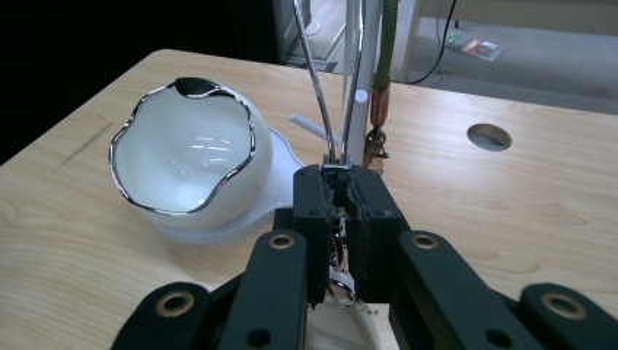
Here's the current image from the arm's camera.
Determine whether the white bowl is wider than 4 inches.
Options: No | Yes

Yes

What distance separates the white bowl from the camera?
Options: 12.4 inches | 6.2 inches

12.4 inches

